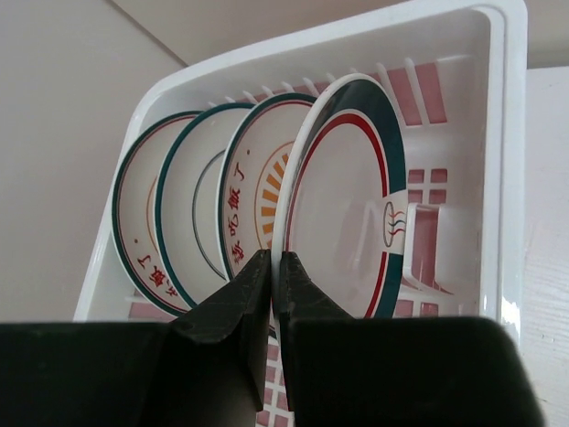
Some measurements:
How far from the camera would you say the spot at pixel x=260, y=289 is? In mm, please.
101
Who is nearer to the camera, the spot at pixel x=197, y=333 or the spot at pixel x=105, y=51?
spot at pixel x=197, y=333
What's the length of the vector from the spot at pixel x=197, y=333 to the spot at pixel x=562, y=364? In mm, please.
291
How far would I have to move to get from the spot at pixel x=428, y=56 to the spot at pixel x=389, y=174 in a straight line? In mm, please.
82
